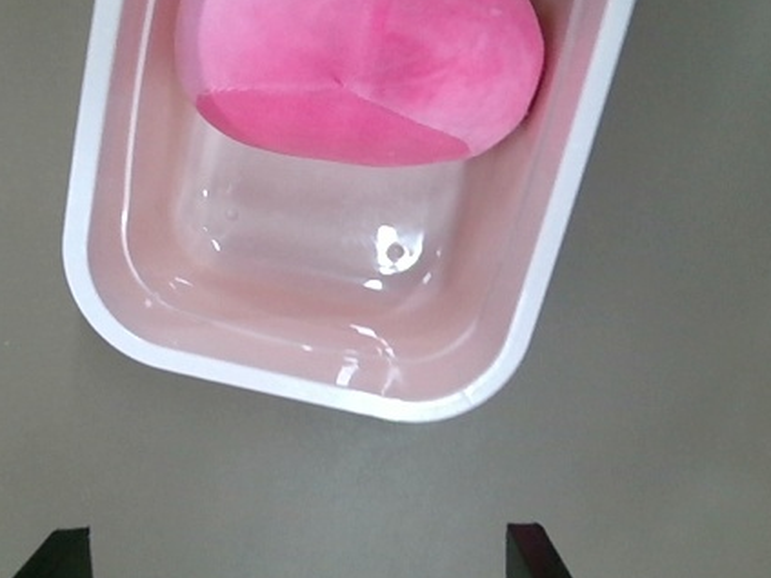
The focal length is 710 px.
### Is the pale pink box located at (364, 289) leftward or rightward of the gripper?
right

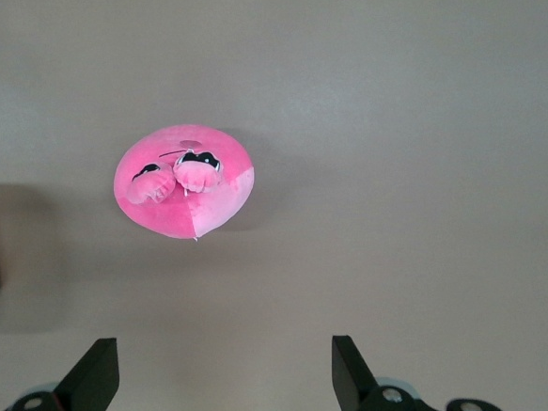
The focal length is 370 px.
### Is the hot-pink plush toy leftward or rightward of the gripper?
left

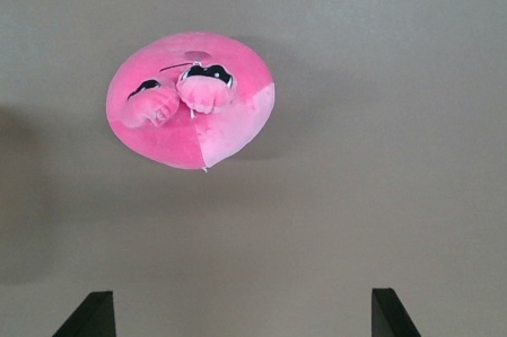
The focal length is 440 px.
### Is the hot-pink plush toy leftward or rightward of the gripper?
left

